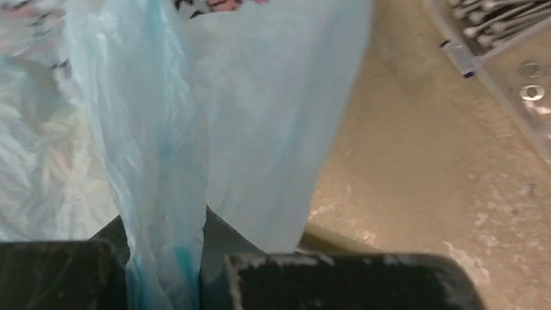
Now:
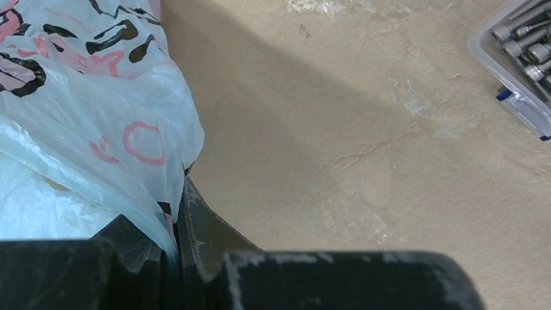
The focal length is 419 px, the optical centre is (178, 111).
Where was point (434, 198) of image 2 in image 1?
[388, 125]
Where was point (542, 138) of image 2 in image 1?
[464, 76]
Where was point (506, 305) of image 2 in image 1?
[425, 207]
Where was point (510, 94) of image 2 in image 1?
[448, 43]
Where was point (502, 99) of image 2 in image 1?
[443, 47]
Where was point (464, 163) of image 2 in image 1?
[414, 99]
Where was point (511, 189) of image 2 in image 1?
[443, 121]
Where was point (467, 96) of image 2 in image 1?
[424, 49]
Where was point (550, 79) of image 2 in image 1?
[479, 38]
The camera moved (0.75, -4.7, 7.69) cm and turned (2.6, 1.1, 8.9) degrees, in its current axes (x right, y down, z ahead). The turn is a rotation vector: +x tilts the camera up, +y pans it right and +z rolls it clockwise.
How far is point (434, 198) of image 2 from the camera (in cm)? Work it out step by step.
Match in image 1: (388, 125)
Lens distortion: small
Corrected for the turn = (388, 125) rotated by (-2.6, -1.1, -8.9) degrees = (379, 112)
Disparity in y = 112 - 198 = -86 px
Pixels from centre = 112 - 111 = 1 px
Depth = (focal length * move down - pixels from centre * move ahead) / disparity = (419 * (-4.7) - 1 * 7.69) / (-86) = (-1969.3 - 7.69) / (-86) = -1976.99 / (-86) = 23.0 cm
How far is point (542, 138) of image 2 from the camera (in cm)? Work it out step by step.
Match in image 1: (464, 76)
Lens distortion: too large to triangulate
Depth ~ 17.5 cm
